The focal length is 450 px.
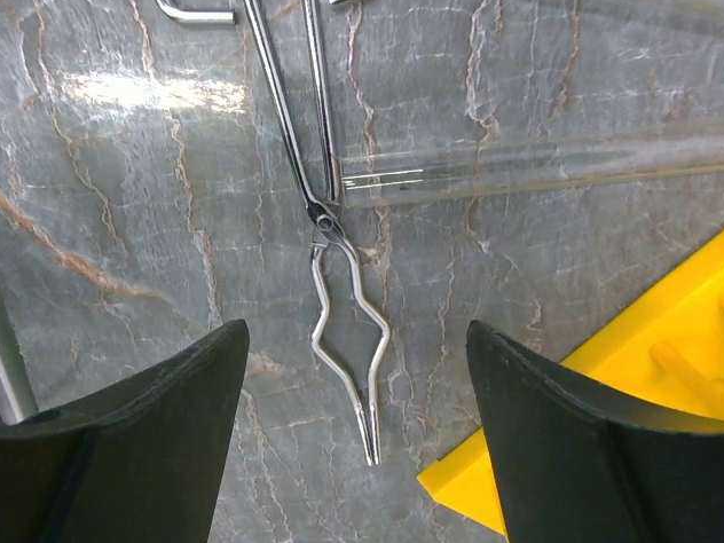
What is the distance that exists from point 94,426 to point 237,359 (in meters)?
0.071

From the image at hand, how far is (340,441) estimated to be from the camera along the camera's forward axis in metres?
0.229

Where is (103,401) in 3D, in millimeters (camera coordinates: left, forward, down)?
(49, 84, 25)

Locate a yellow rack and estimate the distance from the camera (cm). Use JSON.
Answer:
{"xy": [638, 385], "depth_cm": 19.4}

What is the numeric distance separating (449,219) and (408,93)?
0.161 ft

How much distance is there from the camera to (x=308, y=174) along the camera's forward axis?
164 millimetres

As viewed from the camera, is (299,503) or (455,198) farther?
(299,503)

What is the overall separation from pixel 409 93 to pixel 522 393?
0.104m

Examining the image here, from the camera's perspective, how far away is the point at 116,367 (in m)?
0.204

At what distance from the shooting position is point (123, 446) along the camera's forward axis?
72 millimetres

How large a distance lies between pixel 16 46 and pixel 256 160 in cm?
8.2

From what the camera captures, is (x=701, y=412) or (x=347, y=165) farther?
(x=701, y=412)

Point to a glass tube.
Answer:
[535, 167]

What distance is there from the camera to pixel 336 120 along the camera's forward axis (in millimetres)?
155

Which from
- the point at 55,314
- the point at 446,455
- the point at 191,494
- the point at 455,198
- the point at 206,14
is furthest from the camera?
the point at 446,455

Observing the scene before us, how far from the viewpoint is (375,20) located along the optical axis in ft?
0.462

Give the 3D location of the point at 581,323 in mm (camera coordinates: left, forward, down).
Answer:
(-97, 197, 23)

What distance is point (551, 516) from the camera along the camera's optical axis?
8.4 cm

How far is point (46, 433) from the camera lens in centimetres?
6.0
